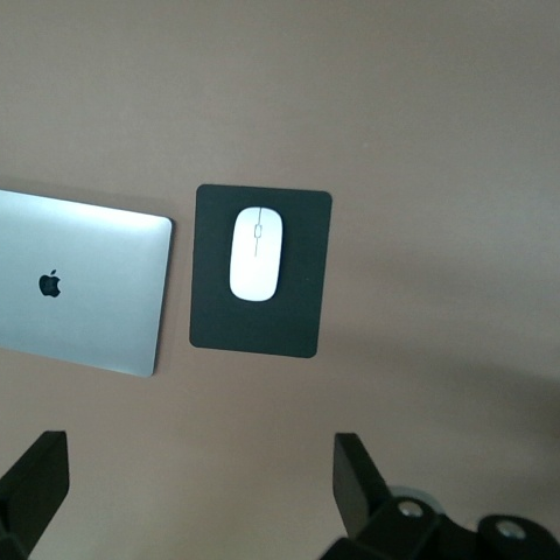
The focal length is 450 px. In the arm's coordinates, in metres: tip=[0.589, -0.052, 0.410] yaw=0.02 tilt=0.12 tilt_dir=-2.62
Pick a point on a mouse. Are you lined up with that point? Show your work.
Mouse: at (257, 232)
Where the gripper would land: (255, 288)
Offset right in the picture ≈ 0.003 m
Offset up in the picture ≈ 0.069 m
Picture right, in the arm's axes = (cos(yaw), sin(yaw)) = (cos(0.02), sin(0.02)) = (1.000, 0.020)
Picture up, in the arm's axes = (-sin(yaw), cos(yaw)) = (-0.020, 1.000)
Move = offset right × picture right + offset up × picture up = 0.003 × (1.000, 0.020) + 0.069 × (-0.020, 1.000) = (0.002, 0.069) m
New position = tip + move = (0.589, -0.052) + (0.002, 0.069) = (0.591, 0.017) m
Length of the move = √(0.002² + 0.069²) = 0.069 m
Lined up (within 0.02 m)? 0.069 ≥ 0.02, so no
